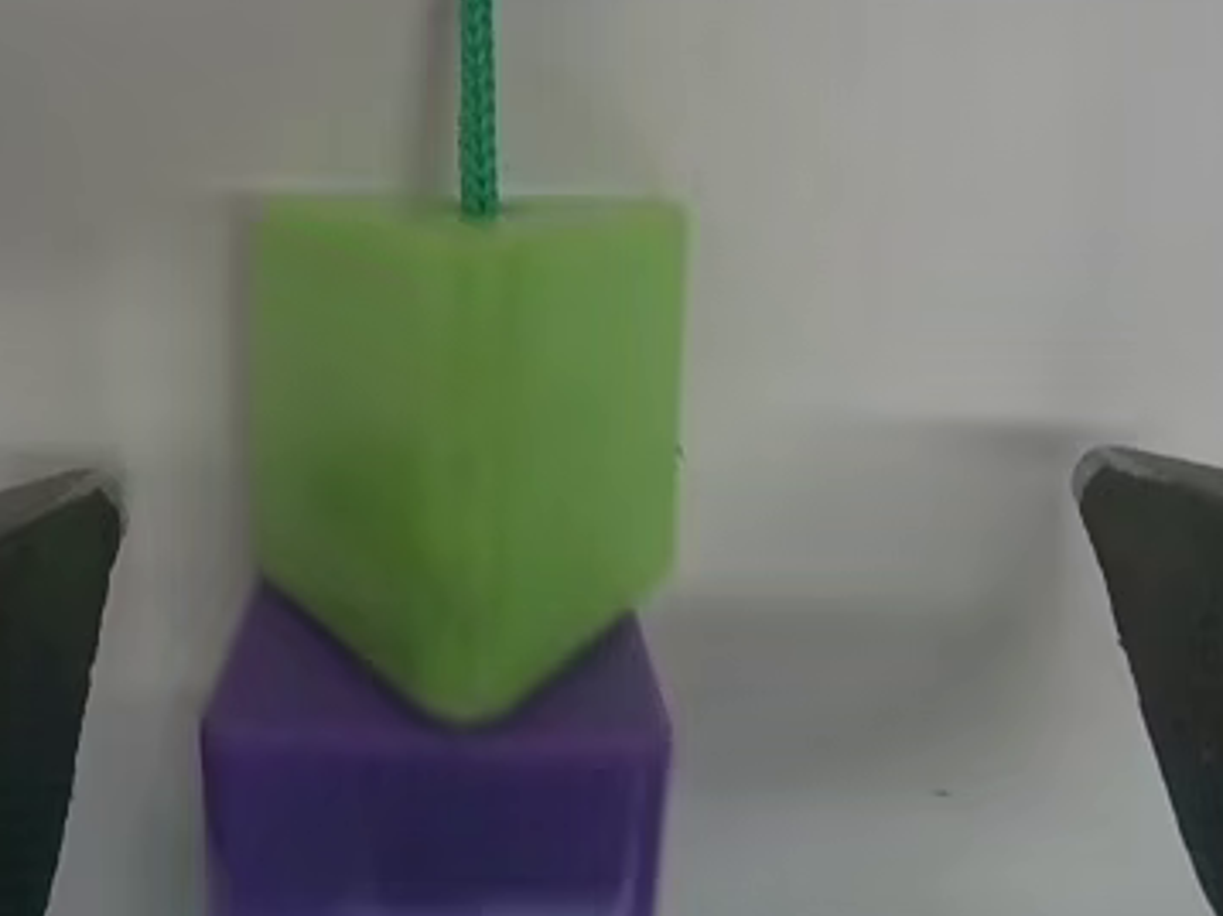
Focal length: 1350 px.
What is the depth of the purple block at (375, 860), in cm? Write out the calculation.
Physical span ≈ 2.8 cm
Edge pixels: (210, 847), (652, 884)
Span in the image = √((652 − 210)² + (884 − 847)²) = 444 px
Depth = focal length × physical span / span in the image = 1350 × 2.8 / 444 = 8.5 cm
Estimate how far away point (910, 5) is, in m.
0.10
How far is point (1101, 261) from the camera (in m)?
0.11
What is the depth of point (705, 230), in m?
0.10
